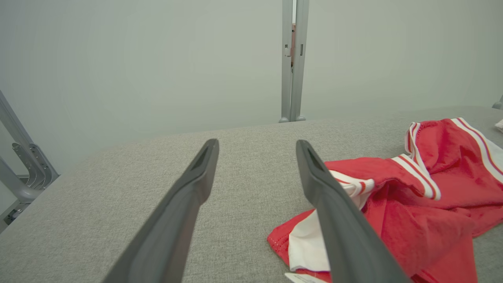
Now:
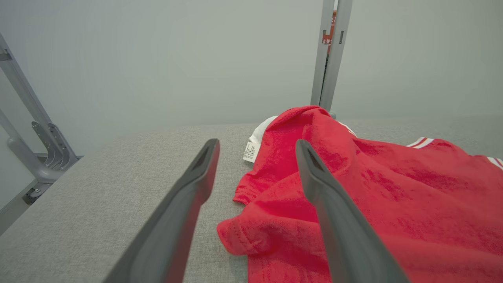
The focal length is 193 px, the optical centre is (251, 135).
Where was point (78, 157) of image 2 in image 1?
[59, 174]
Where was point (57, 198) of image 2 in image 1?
[47, 203]
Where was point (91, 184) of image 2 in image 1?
[77, 189]
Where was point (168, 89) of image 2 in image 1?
[148, 103]
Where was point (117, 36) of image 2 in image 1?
[96, 57]
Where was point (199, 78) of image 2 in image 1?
[176, 92]
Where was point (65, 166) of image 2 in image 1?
[47, 185]
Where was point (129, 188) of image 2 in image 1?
[112, 189]
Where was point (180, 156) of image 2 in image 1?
[158, 159]
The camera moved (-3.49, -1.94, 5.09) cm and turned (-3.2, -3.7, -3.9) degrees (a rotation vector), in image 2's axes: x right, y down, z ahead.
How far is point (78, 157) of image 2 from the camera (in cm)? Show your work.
Same point in image 1: (59, 174)
Lens distortion: too large to triangulate
Depth by eye ≈ 79.5 cm
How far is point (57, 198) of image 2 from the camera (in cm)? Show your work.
Same point in image 1: (47, 203)
Lens distortion: too large to triangulate
Depth by eye ≈ 24.6 cm
